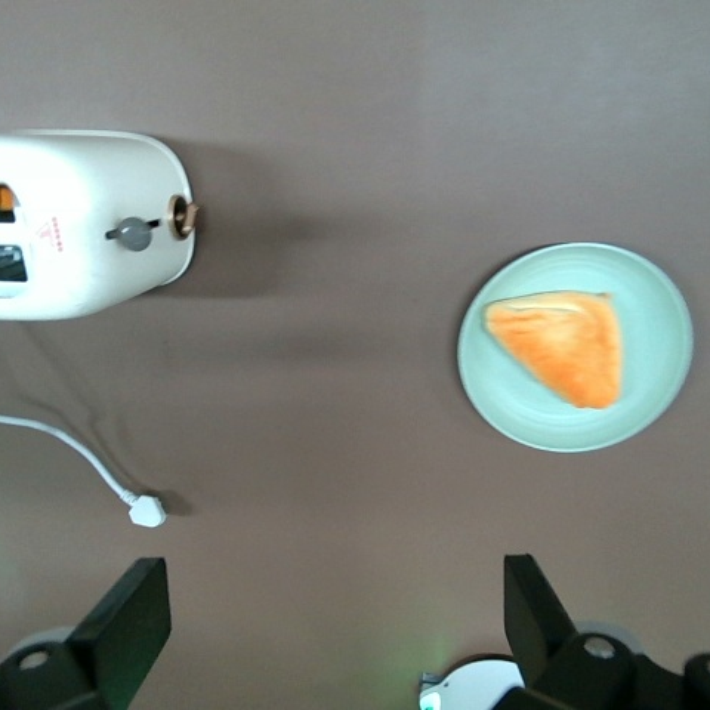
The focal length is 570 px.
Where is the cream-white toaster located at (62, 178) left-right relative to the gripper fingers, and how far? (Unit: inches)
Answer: left 7.8
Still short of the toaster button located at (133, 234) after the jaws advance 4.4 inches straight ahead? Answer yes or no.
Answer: yes
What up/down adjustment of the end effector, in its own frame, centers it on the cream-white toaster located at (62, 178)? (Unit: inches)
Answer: up 5.6
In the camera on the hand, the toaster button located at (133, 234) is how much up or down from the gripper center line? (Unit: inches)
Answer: up 4.2
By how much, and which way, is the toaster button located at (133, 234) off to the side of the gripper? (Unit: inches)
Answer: left 6.4
